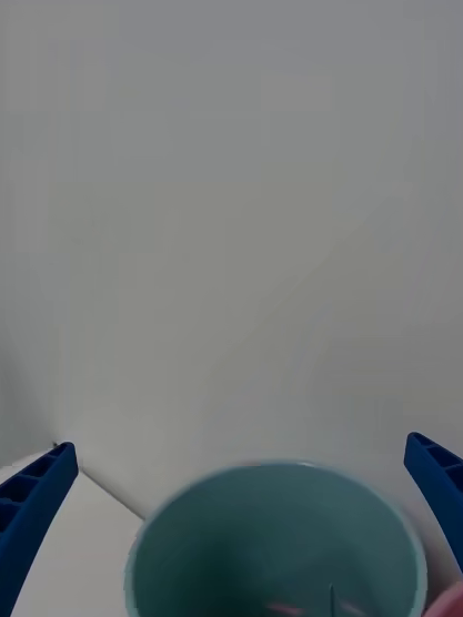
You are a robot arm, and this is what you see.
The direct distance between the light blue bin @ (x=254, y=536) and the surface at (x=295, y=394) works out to 0.11 meters.
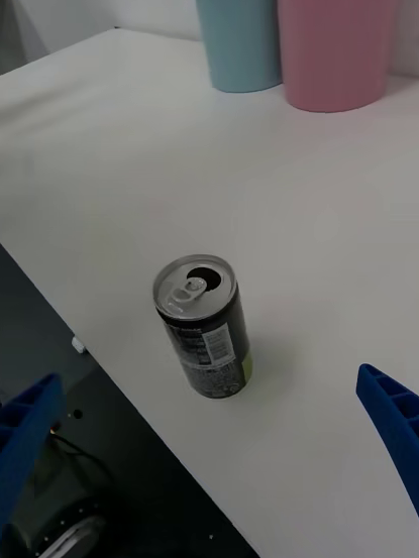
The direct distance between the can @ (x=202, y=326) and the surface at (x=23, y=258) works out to 0.31 meters.
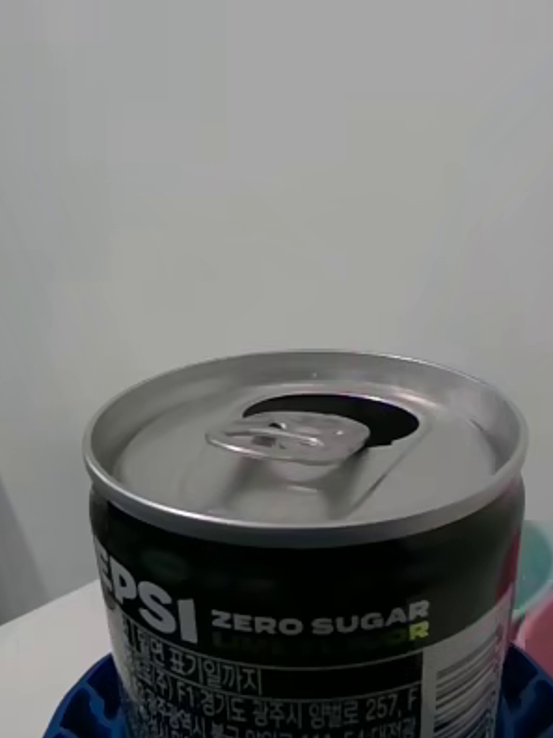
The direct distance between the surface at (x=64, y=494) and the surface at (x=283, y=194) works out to 0.82 meters.
